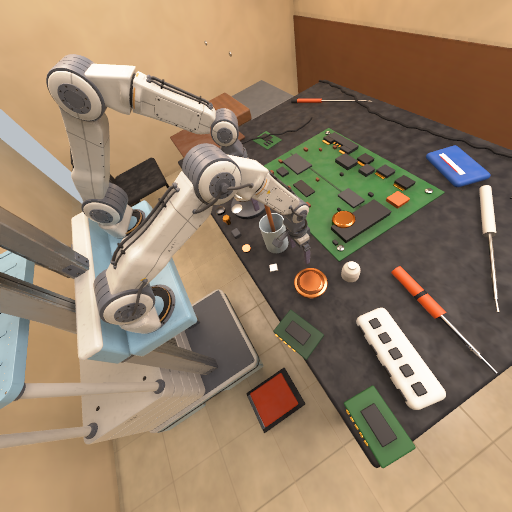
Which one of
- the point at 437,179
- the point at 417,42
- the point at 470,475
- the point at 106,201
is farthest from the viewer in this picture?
the point at 417,42

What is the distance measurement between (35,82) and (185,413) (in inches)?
104.40

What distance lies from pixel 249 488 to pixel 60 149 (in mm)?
2999

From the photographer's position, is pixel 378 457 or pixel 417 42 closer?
pixel 378 457

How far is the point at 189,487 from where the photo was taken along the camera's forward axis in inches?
47.43

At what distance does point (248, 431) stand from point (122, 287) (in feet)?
4.159

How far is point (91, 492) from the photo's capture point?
3.764 ft

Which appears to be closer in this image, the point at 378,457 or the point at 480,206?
the point at 378,457

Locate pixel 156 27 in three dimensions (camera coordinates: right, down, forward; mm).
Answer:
(-831, -1908, 1868)

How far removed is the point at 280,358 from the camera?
1426 millimetres

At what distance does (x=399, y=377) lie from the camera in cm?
59.6

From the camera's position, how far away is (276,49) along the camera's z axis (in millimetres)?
2404

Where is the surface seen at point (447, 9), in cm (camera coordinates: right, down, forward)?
(111.8, -143.9, 130.5)

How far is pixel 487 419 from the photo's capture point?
1.078 metres

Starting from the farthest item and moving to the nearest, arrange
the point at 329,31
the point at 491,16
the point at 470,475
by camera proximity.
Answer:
the point at 329,31
the point at 491,16
the point at 470,475

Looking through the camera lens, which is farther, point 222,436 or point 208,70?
point 208,70

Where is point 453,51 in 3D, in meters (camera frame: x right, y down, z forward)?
(1.211, -1.254, 1.372)

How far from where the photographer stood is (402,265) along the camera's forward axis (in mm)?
790

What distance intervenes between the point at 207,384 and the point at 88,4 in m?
2.740

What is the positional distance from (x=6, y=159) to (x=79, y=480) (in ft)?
8.381

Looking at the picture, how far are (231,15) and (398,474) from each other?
3.491 m

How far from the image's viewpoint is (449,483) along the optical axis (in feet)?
3.294

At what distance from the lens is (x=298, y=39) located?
2378 millimetres
